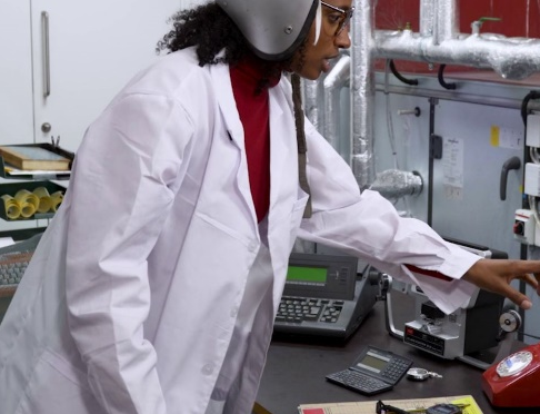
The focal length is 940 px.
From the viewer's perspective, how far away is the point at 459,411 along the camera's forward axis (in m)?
1.71

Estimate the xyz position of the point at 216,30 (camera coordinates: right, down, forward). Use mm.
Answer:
(-88, -288, 1536)

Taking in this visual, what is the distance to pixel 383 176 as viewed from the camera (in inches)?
147

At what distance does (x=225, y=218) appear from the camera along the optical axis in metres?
1.44

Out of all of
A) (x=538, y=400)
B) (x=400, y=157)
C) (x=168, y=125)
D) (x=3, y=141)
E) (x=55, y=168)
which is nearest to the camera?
(x=168, y=125)

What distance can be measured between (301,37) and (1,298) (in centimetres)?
103

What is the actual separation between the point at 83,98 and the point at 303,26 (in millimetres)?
3445

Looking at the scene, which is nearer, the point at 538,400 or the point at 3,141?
the point at 538,400

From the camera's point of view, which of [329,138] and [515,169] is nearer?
[515,169]

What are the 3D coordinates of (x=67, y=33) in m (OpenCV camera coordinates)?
(-1.01, -0.86, 4.71)

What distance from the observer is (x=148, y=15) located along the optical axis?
4845mm

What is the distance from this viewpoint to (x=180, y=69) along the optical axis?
1.45 meters

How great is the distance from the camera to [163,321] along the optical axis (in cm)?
143

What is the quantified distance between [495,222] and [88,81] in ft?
7.63

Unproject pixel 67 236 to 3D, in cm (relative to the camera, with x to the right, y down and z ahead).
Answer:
(-30, 4, 143)

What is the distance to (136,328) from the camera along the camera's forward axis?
51.8 inches

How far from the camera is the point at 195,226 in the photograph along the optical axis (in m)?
1.42

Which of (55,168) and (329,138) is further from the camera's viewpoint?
(329,138)

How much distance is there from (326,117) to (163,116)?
2818 millimetres

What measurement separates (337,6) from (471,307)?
766 mm

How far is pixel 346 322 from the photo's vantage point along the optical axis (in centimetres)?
212

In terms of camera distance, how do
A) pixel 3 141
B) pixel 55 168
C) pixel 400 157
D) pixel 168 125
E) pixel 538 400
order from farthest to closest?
pixel 3 141 > pixel 400 157 > pixel 55 168 > pixel 538 400 > pixel 168 125

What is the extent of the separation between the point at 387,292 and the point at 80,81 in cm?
295
